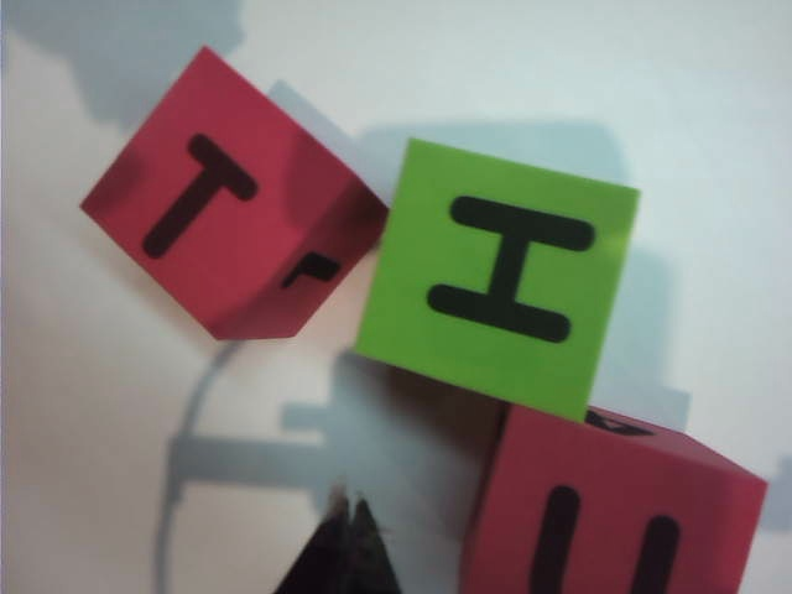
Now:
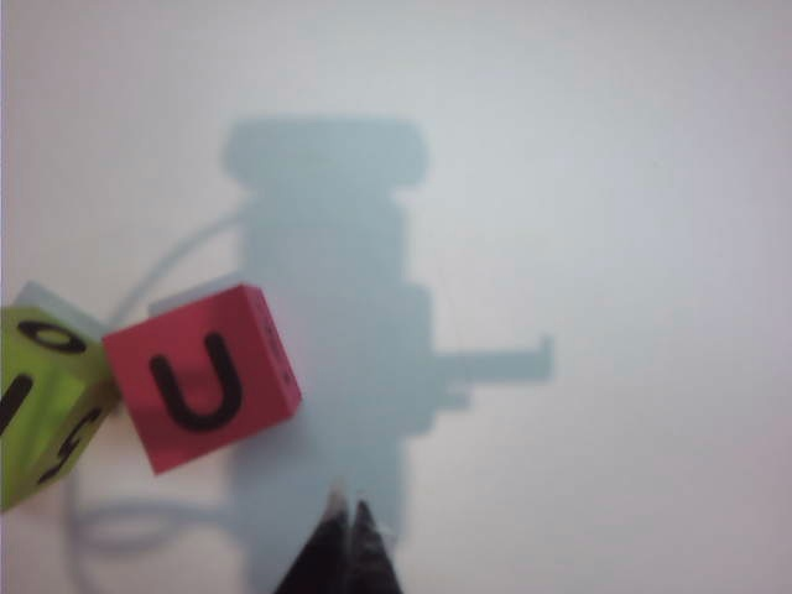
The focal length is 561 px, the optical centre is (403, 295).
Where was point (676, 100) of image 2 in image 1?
out of view
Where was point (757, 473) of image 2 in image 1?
out of view
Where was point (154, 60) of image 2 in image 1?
out of view
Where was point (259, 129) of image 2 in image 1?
out of view
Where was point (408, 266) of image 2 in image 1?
out of view
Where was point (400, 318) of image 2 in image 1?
out of view
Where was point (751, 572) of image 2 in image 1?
out of view
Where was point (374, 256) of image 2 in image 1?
out of view
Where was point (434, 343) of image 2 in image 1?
out of view
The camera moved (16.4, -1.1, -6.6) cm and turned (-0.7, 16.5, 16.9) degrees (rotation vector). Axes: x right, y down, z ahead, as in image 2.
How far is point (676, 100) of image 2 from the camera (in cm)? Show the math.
Same point in image 1: out of view, so can't triangulate
Depth by eye ≈ 27.7 cm
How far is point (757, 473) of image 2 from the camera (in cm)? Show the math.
Same point in image 1: out of view, so can't triangulate
Depth by eye ≈ 27.5 cm
